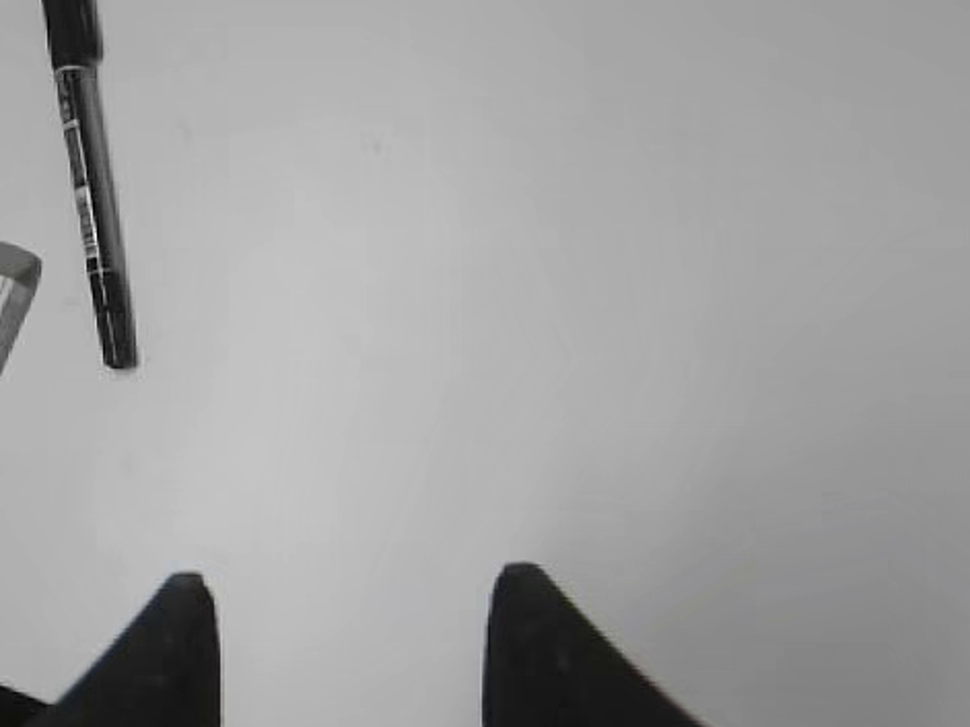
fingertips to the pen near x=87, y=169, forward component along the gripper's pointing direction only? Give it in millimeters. Approximately 202 mm.
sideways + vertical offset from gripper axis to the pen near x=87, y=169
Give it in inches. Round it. 3 in left, 1 in up.
